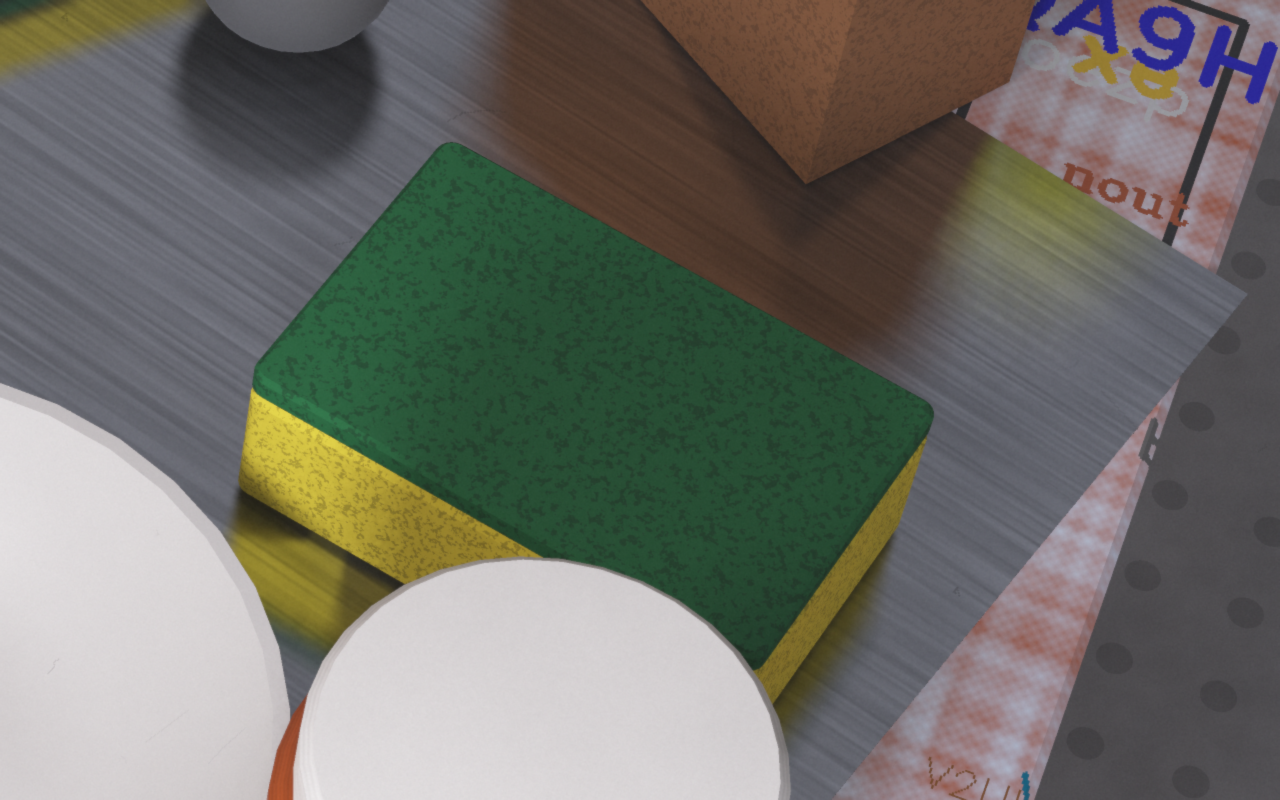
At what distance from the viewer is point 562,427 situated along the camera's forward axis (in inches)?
36.63

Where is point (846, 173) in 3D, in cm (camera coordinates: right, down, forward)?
(4.2, -4.6, 102.6)

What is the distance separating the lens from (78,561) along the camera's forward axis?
36.34 inches

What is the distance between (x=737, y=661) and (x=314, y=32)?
0.234m

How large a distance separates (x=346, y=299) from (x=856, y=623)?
0.115 meters

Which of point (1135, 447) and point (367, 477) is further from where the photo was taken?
point (1135, 447)

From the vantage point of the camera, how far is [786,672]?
94.0 centimetres

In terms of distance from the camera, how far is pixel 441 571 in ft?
2.681

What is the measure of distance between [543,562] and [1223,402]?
125.7 cm

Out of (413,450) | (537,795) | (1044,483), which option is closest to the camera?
(537,795)

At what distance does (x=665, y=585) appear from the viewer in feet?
2.995

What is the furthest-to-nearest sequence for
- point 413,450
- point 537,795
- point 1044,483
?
point 1044,483 → point 413,450 → point 537,795

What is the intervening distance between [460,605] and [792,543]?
0.124 meters

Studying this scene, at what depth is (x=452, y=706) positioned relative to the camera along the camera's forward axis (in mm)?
801

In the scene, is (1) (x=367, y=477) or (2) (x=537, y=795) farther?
(1) (x=367, y=477)

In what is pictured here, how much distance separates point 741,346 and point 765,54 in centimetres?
8.8

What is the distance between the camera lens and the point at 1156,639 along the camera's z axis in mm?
1975

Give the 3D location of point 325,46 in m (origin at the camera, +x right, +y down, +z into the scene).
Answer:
(-0.063, -0.070, 1.010)

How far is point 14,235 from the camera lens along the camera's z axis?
986 mm

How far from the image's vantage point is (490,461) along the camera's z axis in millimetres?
923

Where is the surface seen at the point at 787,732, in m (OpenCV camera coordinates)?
(0.027, 0.062, 0.943)

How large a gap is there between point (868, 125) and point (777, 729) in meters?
0.239
